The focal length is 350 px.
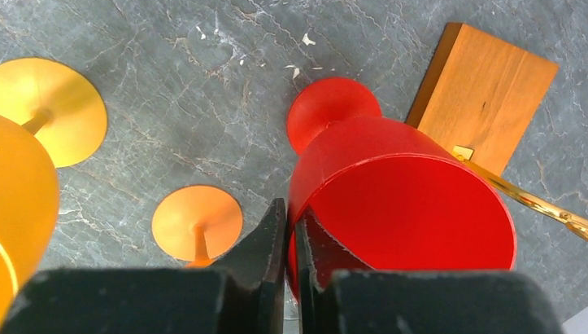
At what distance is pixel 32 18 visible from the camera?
0.21 m

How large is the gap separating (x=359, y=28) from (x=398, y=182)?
15.6 centimetres

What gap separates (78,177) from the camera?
0.838 ft

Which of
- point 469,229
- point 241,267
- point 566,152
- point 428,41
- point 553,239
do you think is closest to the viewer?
point 241,267

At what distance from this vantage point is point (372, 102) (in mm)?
260

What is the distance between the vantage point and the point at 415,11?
0.902ft

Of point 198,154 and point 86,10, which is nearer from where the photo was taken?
point 86,10

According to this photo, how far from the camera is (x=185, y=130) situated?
264mm

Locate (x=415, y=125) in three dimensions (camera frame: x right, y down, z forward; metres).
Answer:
(0.104, -0.035, 0.300)

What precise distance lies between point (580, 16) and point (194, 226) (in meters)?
0.40

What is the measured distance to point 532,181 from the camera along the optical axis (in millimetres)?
397

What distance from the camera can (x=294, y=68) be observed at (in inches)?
10.50

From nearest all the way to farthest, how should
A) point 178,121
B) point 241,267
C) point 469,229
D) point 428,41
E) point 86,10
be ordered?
point 241,267
point 469,229
point 86,10
point 178,121
point 428,41

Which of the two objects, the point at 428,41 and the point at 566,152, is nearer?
the point at 428,41

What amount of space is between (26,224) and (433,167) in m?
0.15

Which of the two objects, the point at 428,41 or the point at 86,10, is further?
the point at 428,41

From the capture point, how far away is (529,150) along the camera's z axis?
1.229ft

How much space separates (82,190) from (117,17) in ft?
0.42

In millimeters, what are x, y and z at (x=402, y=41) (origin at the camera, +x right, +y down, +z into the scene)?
(87, -101, 282)

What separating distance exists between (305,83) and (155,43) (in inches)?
4.35

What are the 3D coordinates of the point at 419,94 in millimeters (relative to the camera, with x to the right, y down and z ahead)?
(108, -63, 302)

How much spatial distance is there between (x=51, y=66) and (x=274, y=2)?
15.1 cm

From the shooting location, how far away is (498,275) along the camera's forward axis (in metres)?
0.04
